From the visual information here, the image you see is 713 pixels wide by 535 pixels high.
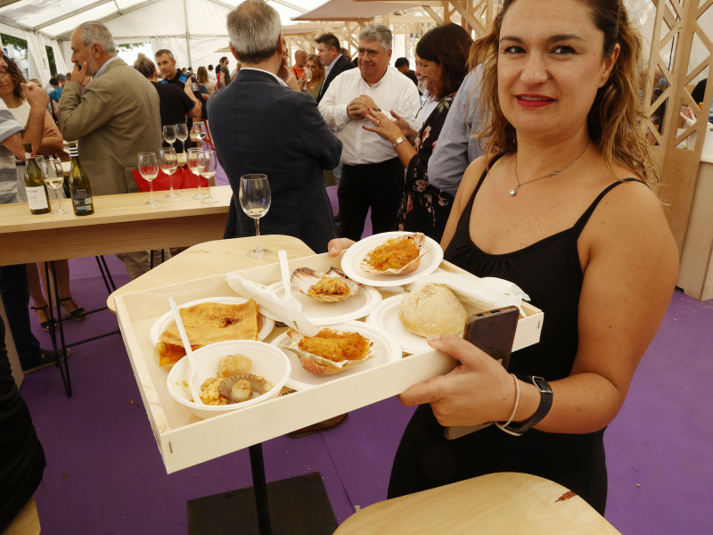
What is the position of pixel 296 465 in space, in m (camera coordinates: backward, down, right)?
(-2.32, 0.95, -0.29)

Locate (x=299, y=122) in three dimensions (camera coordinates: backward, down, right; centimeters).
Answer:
(-246, -73, -29)

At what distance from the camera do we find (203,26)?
25993 millimetres

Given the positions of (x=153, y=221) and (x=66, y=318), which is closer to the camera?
(x=153, y=221)

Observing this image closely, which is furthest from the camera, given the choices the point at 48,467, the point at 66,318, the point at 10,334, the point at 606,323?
the point at 66,318

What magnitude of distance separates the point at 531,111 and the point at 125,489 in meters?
2.28

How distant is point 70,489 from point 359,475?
1.30 m

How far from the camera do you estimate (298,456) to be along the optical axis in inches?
93.2

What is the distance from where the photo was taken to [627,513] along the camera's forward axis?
78.1 inches

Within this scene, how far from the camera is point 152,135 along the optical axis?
376 cm

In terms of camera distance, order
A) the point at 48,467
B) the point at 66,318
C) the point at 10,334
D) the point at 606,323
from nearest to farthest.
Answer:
the point at 606,323, the point at 48,467, the point at 10,334, the point at 66,318

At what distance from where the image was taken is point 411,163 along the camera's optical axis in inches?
110

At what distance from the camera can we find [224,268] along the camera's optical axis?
1803 millimetres

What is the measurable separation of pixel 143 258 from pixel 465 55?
2968mm

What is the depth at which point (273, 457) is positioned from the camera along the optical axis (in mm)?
2361

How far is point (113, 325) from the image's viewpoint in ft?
12.0

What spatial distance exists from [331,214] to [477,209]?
1709mm

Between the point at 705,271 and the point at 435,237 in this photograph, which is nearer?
the point at 435,237

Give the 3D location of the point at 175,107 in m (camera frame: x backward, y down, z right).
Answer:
(-5.81, -1.90, -2.15)

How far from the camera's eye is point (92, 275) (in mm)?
4582

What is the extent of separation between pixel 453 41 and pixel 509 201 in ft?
6.23

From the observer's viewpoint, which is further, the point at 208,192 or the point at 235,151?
the point at 208,192

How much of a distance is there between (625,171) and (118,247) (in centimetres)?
285
